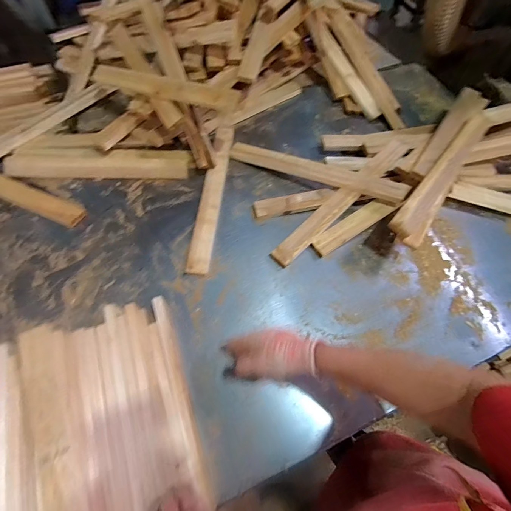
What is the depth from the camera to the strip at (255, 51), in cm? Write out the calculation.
Edge pixels: (265, 22), (245, 81)
Actual size across the line of sight ≈ 18.6 cm
Size in the image = sqrt((265 - 245)^2 + (81 - 22)^2) = 62 px
Focal length ≈ 280 px
Depth = focal length * actual size / size in the image = 280 * 18.6 / 62 = 84.0 cm
